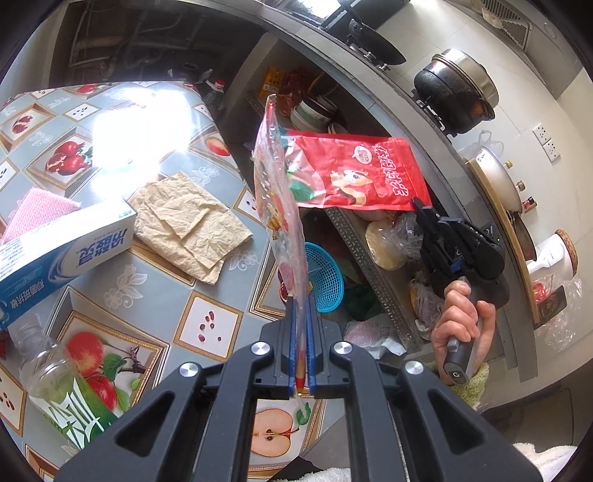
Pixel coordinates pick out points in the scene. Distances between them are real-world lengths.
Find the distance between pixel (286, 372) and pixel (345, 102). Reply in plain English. Somewhere around 130.7 cm.
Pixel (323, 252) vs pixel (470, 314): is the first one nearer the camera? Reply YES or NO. NO
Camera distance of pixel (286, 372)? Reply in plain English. Depth: 6.8 cm.
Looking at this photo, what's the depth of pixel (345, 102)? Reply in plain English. The camera is 103.0 cm from pixel (345, 102).
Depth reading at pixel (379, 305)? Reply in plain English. About 97.1 cm.
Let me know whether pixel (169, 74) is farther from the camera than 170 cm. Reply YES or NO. NO
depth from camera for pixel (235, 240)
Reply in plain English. 28.6 cm.
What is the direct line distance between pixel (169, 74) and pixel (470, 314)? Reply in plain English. They're about 130.5 cm apart.
